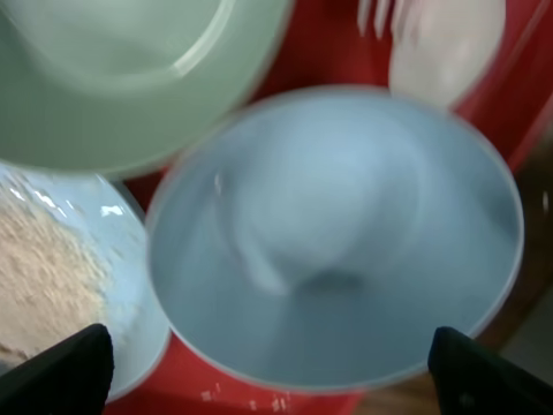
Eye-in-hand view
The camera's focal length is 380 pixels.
Distance of the spot at pixel (448, 318) from the lens? A rough figure will do. Spell it out.
one hundred forty-one millimetres

Compare the spot at pixel (365, 60) with the spot at pixel (531, 265): which one is closer to the camera?
the spot at pixel (365, 60)

How much distance separates the camera from the spot at pixel (161, 63)? A rough figure will do. Spell it out.
one hundred thirty-four millimetres

